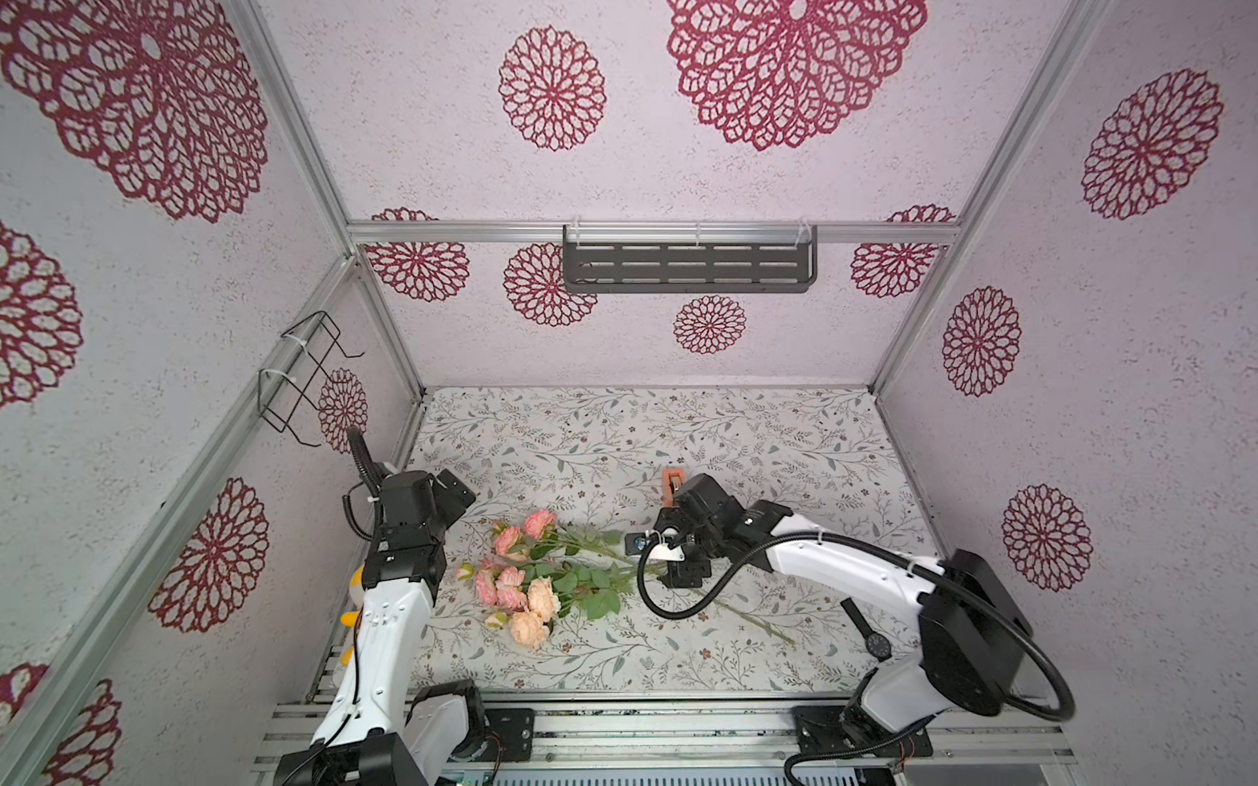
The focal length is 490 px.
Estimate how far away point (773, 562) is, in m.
0.59
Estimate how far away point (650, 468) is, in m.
1.08
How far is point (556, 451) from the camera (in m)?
1.12
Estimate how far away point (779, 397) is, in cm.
123.2
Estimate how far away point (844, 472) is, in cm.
108.5
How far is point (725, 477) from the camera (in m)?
1.07
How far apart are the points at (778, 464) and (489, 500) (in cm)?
63.9
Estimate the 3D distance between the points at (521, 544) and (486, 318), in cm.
53.0
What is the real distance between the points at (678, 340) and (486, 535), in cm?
62.9
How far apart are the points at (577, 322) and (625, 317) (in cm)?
11.2
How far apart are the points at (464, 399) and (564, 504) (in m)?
0.41
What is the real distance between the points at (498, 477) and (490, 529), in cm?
13.8
